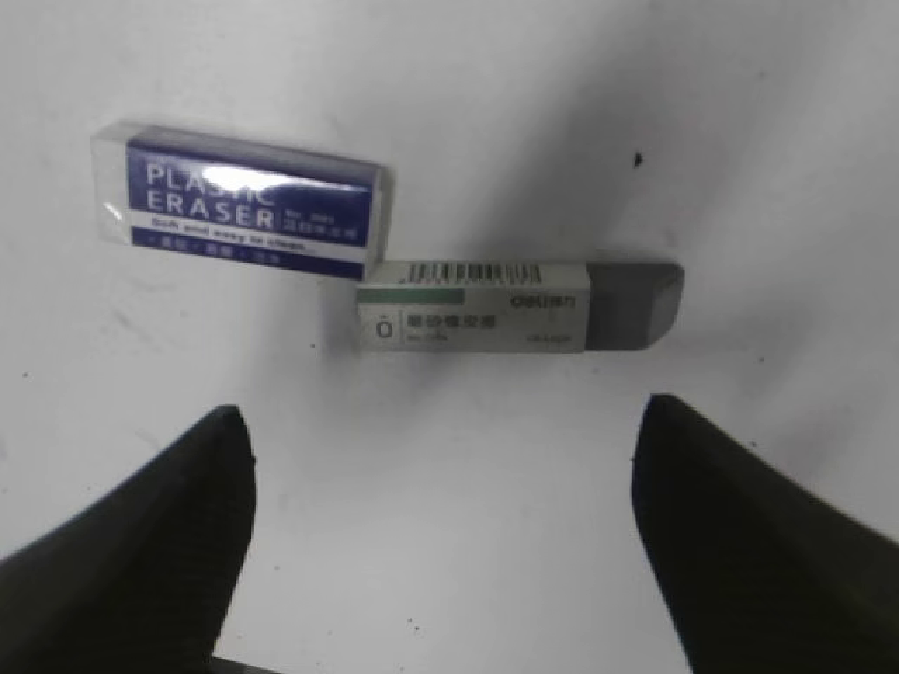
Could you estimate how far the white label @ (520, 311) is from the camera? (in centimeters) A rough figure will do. 14 centimeters
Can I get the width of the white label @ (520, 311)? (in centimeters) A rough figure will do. 2 centimeters
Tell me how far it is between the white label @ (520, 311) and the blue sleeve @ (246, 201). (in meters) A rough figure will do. 0.06 meters
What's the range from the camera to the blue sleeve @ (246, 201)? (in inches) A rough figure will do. 5 inches
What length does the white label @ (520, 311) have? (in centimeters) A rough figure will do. 5 centimeters
